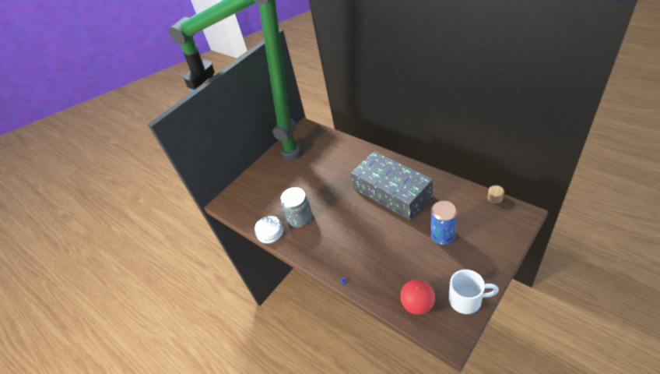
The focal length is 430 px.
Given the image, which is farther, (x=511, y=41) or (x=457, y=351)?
(x=511, y=41)

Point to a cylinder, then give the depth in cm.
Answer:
[495,194], 125.8 cm

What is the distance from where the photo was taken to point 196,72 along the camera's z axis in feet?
4.716

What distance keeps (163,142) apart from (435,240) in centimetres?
82.8

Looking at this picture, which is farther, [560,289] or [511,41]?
[560,289]

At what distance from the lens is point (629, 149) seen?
223.8 cm

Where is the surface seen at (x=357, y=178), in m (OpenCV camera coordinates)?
(0.087, -0.028, 1.345)

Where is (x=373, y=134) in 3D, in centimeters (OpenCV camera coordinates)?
(18.1, -22.0, 179.8)

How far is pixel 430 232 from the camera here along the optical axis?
1247 mm

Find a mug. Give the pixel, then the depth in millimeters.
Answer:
(468,288), 1108 millimeters

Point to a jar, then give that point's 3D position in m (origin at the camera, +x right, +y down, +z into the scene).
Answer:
[296,207], at (-0.100, 0.061, 1.271)

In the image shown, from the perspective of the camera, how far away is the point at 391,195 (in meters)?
1.273

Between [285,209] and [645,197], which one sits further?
[645,197]

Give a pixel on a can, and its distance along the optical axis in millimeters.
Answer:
(268,229), 1308 millimeters

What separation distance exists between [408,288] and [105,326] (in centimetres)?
164.4

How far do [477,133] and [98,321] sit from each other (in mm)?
1911

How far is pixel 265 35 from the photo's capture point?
1181mm

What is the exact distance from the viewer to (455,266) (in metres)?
1.160

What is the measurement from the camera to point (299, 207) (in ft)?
4.192

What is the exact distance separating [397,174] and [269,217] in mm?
417

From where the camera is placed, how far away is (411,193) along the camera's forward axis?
125.6cm
